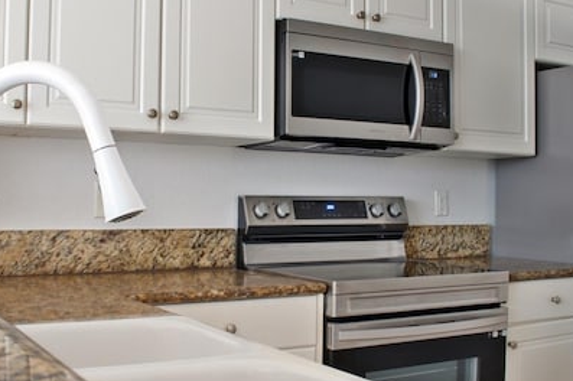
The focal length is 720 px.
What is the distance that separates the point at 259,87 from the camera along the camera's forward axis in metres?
2.51

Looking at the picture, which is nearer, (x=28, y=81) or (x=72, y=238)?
(x=28, y=81)

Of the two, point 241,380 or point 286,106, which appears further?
point 286,106

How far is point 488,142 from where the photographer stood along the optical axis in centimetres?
311

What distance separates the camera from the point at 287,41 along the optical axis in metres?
2.53

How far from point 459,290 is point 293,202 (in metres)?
0.74

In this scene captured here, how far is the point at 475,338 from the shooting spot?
8.55 feet

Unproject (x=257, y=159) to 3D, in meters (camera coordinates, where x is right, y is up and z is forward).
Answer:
(-0.12, 0.13, 2.90)

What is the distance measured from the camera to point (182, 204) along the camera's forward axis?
273 cm

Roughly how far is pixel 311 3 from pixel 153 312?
1511 mm

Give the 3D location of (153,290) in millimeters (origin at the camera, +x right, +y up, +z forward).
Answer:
(-385, -291, 2066)

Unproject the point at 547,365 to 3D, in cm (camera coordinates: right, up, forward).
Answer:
(104, -70, 288)

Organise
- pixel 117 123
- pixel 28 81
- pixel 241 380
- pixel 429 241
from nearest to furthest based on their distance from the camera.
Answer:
pixel 241 380 < pixel 28 81 < pixel 117 123 < pixel 429 241

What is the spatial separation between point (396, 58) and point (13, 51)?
1.40 meters

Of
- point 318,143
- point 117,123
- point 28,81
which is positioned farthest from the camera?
point 318,143

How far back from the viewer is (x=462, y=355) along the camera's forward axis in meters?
2.57

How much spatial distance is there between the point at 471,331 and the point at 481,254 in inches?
39.0

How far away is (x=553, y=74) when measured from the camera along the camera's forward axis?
325 cm

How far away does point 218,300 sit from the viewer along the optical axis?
84.1 inches

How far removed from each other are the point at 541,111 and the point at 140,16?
193 cm

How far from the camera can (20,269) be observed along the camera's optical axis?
2392mm

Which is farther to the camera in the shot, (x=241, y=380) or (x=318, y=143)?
(x=318, y=143)

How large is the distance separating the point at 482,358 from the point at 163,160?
4.55 ft
